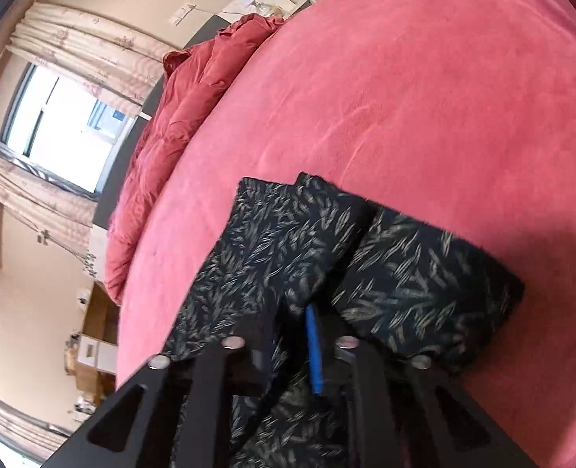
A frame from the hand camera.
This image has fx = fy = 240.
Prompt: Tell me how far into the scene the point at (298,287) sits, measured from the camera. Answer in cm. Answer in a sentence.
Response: I'd estimate 11.1 cm.

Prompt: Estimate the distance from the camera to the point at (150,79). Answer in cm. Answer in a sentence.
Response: The camera is 128.3 cm from the point at (150,79).

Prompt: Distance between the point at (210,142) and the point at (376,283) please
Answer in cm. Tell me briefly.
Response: approx 51.3 cm

